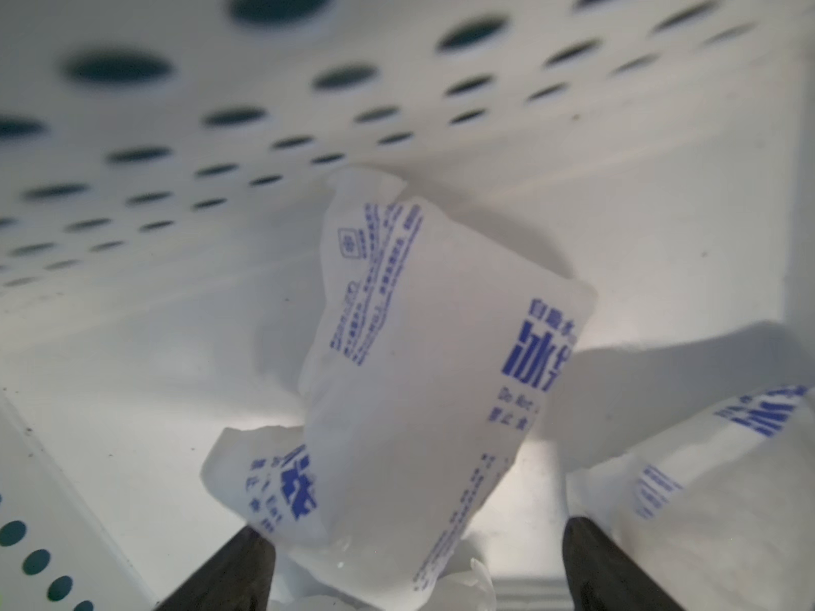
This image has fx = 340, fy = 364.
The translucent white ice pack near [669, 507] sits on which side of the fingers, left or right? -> Confirmed: right.
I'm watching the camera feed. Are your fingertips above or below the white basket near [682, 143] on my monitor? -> In the frame, the fingertips are below the white basket near [682, 143].
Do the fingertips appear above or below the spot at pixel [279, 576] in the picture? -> The fingertips appear above the spot at pixel [279, 576] in the picture.
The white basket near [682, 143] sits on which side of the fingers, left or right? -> Confirmed: right.
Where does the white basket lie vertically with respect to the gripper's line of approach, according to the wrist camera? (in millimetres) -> You need 88 mm up.
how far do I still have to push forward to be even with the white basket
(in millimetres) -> Roughly 26 mm.
